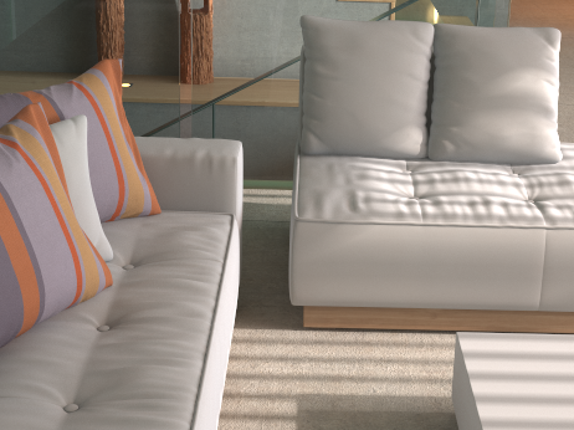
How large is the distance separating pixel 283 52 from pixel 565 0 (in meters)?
5.90

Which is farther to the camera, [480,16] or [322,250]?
[480,16]

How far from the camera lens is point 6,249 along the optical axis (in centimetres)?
248

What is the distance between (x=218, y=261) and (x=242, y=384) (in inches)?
16.0

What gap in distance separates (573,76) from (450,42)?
330 centimetres

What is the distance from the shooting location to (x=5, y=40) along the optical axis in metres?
4.61

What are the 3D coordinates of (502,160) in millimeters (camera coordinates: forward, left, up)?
(3961, -785, 197)

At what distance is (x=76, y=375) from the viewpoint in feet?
8.09

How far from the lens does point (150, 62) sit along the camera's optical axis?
4.63m

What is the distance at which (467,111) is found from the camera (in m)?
3.90

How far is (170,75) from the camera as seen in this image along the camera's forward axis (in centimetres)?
464

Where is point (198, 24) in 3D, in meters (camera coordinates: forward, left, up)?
(4.56, 0.37, 0.80)

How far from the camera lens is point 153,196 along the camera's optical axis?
131 inches

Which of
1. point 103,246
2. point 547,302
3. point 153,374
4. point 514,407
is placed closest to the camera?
point 153,374

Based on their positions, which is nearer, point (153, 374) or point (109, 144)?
point (153, 374)

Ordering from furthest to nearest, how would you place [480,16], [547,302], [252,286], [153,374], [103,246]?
[480,16]
[252,286]
[547,302]
[103,246]
[153,374]

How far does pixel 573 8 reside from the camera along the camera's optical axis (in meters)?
9.40

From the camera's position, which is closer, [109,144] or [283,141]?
[109,144]

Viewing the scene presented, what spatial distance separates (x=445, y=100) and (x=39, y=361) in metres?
1.96

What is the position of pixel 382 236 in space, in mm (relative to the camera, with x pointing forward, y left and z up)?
(3385, -294, -66)

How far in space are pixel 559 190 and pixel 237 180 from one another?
1.10 m

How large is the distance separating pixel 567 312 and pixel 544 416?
96 cm

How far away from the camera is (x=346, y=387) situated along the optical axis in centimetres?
323
